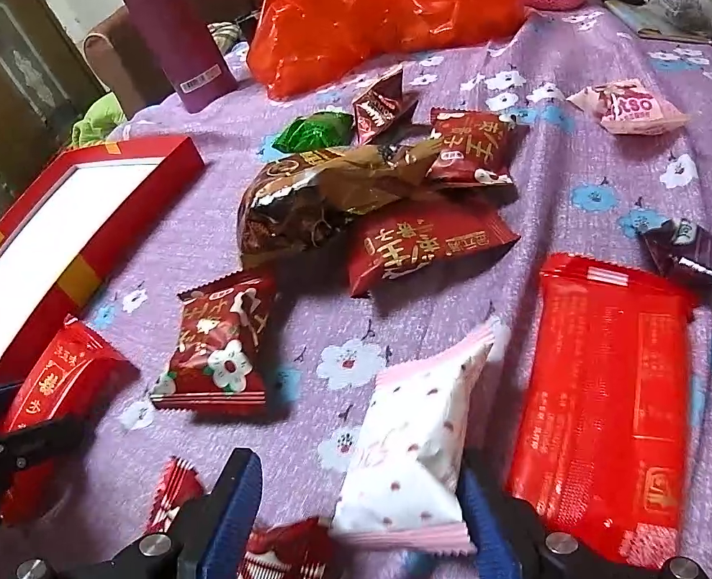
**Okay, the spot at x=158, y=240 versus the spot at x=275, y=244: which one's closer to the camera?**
When the spot at x=158, y=240 and the spot at x=275, y=244 are compared by distance to the camera, the closer is the spot at x=275, y=244.

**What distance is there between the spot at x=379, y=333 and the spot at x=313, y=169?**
distance from the spot at x=379, y=333 to the spot at x=313, y=169 is roughly 7.0 centimeters

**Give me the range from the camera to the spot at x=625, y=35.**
From the lens, the spot at x=625, y=35 is about 26.1 centimeters away.

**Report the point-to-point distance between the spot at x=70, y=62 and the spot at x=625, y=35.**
A straight line from the spot at x=70, y=62 to the spot at x=625, y=35 would be 361.8 centimeters long.

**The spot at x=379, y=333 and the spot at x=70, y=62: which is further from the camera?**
Of the spot at x=379, y=333 and the spot at x=70, y=62, the one sitting further away is the spot at x=70, y=62.

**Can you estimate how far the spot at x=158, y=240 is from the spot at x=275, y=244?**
The distance separating the spot at x=275, y=244 and the spot at x=158, y=240 is roughly 14.0 centimeters.

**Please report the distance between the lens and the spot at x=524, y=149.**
The camera is separated from the spot at x=524, y=149 by 21.3 centimeters.

